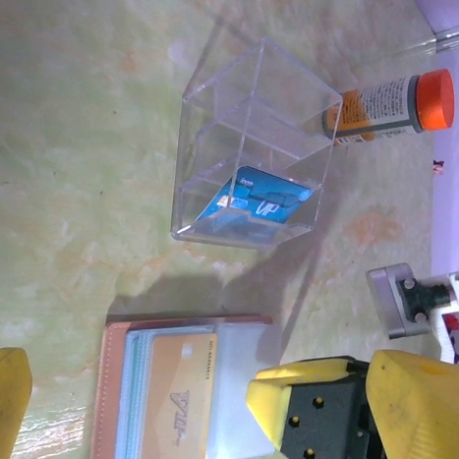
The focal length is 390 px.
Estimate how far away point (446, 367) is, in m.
0.080
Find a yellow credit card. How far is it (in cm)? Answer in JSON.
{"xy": [184, 359], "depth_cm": 24.0}
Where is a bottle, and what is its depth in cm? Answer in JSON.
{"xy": [417, 103], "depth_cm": 33.2}
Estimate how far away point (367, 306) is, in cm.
47.9
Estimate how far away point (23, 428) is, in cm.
18.5
